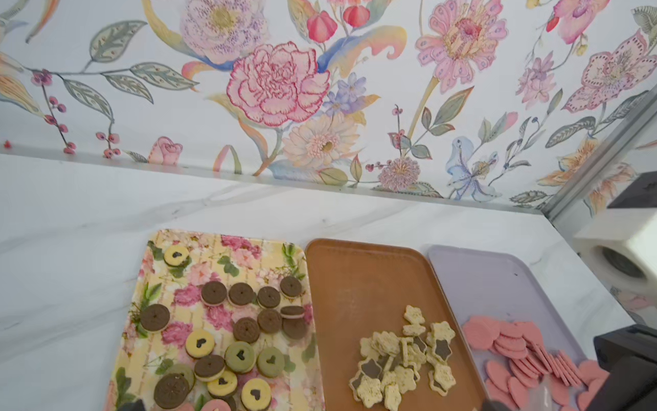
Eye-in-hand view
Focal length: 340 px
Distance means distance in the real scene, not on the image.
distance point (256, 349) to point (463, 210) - 54.8 cm
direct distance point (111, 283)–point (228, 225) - 17.1 cm
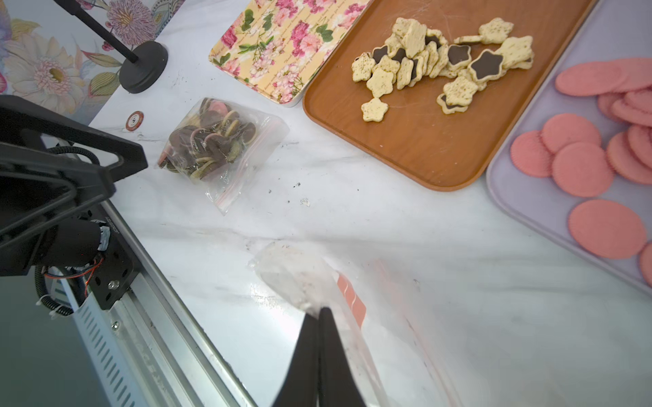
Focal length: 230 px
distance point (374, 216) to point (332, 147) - 9.8 cm
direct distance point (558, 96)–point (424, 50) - 13.3 cm
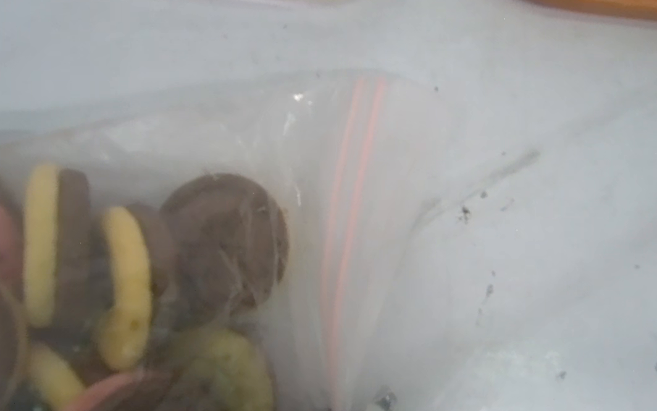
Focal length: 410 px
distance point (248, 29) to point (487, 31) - 5.9 cm
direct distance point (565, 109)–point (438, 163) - 3.5 cm
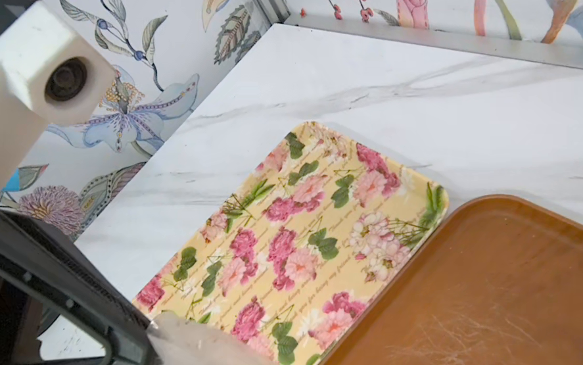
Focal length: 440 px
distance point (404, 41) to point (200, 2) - 32.3 cm
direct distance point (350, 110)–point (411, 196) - 14.5 cm
